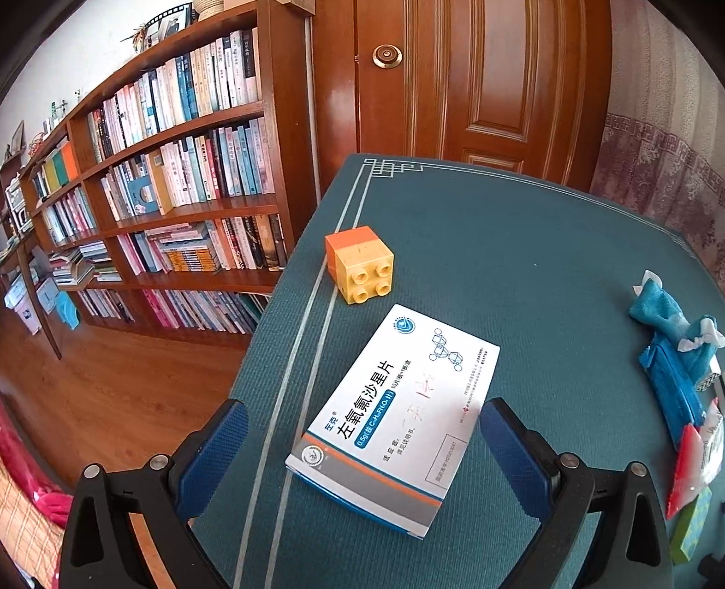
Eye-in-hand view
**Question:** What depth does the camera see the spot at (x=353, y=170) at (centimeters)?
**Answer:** 35.9

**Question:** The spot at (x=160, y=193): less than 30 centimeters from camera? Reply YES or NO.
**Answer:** NO

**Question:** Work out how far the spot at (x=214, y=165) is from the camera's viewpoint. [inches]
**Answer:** 25.1

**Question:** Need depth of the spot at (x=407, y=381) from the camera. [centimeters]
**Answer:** 12.1

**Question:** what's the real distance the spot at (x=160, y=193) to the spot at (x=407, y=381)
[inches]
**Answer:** 35.0

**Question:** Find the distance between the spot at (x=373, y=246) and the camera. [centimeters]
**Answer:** 17.6

